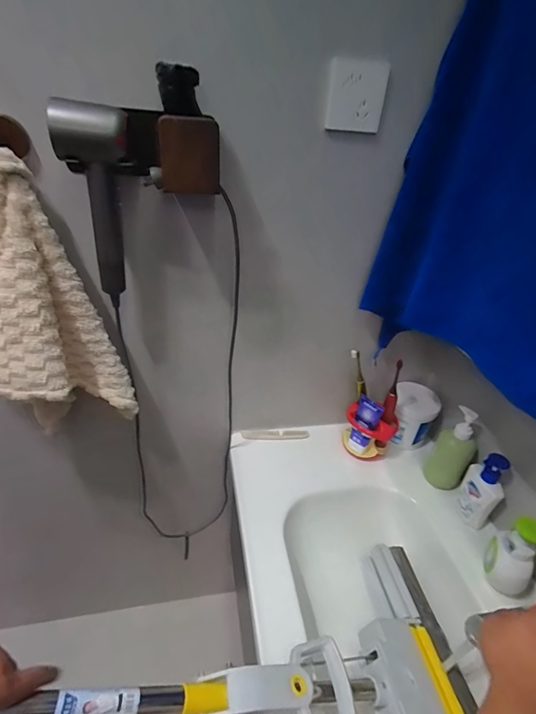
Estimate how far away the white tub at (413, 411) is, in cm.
88.6
